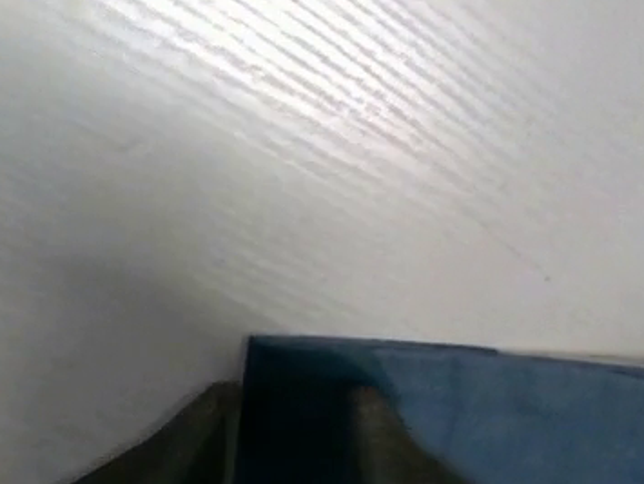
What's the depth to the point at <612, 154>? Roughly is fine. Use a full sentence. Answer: Relative to the camera, the point at <612, 154> sits at a depth of 15 cm.
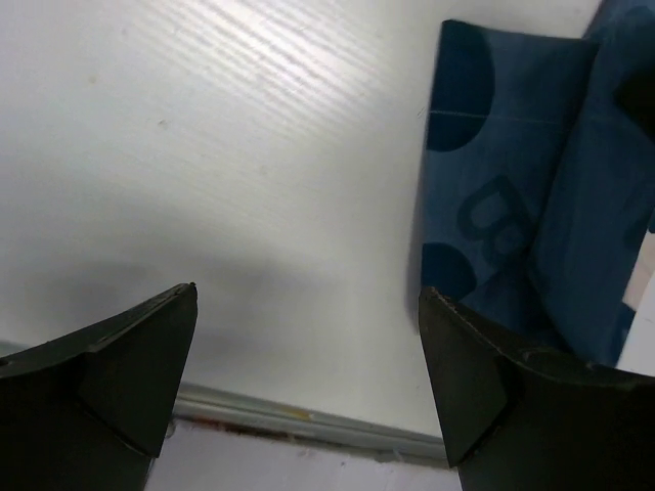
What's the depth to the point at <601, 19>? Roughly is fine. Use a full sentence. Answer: Relative to the camera, the point at <601, 19> sits at a depth of 25 cm.
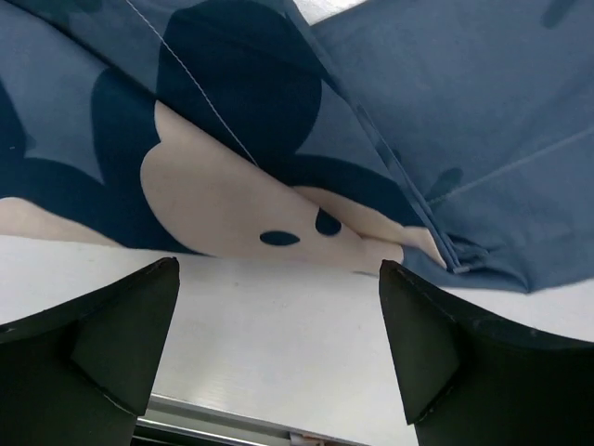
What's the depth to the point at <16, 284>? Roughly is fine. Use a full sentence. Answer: Relative to the camera, the point at <16, 284> sits at a depth of 24 cm.
